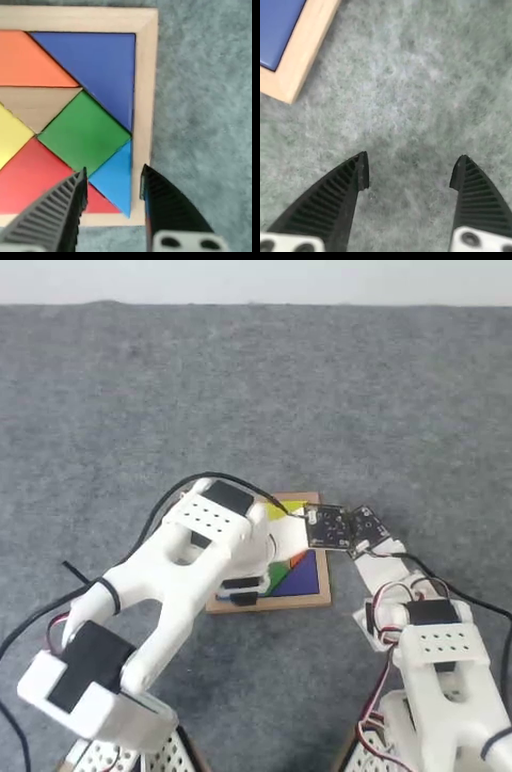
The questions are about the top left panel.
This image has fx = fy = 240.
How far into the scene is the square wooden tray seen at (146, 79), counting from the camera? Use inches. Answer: That's 4.8in.
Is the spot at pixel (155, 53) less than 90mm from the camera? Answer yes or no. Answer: no
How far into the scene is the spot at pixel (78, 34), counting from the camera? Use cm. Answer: About 11.2cm from the camera.
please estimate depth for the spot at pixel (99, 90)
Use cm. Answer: Estimated at 12.3cm.
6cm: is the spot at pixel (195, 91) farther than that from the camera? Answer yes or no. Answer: yes
